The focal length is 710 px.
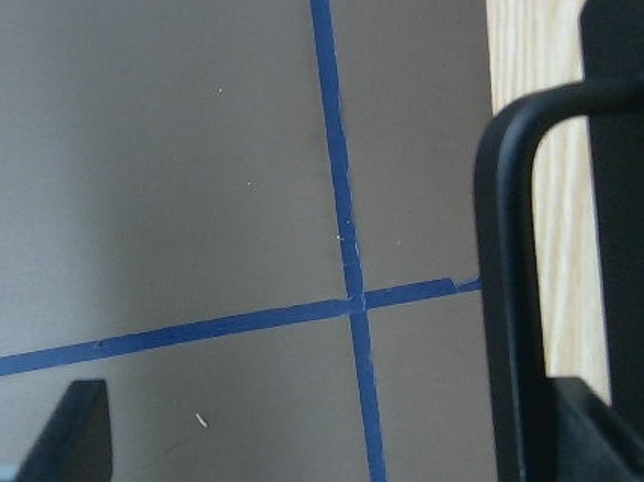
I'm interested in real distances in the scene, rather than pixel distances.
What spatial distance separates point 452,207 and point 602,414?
0.838 feet

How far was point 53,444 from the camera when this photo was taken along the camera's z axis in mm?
114

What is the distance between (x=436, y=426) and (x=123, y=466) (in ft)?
0.565

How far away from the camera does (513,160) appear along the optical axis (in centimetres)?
13.8

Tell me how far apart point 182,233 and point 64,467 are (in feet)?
0.830

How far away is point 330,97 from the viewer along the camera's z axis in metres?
0.359

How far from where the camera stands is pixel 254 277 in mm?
368

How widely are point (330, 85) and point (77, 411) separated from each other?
0.858ft

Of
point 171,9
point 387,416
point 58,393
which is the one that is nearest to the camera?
point 171,9

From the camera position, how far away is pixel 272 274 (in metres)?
0.370

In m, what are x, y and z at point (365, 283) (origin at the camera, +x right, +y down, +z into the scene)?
(0.023, 0.022, 0.379)

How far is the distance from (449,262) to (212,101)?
0.151m

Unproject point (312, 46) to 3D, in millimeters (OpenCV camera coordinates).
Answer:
(-5, -98, 353)

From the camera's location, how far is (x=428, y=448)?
1.321 ft

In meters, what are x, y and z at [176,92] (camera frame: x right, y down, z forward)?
(-0.072, -0.073, 0.345)

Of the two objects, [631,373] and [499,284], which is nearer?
[499,284]

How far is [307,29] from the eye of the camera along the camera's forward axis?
35.1cm

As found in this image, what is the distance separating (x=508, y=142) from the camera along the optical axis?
139 mm

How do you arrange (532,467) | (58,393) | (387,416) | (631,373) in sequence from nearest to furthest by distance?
(532,467), (631,373), (58,393), (387,416)

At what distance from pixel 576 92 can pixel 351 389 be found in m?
0.263

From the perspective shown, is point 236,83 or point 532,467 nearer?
point 532,467

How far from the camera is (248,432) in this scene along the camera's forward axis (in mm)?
383
